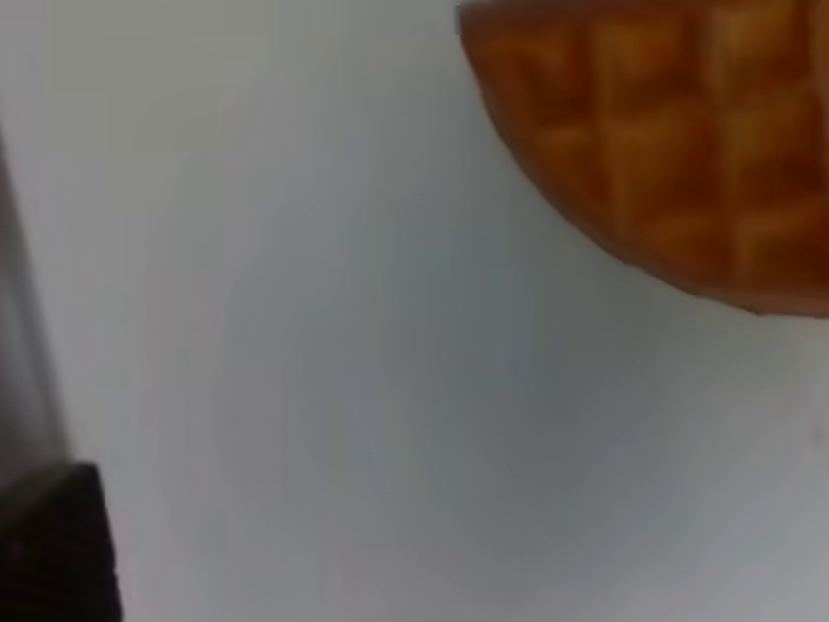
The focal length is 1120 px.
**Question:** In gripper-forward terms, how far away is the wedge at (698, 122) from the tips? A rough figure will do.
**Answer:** I'd say 12 cm.

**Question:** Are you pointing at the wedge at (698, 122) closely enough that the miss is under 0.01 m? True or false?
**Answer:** false

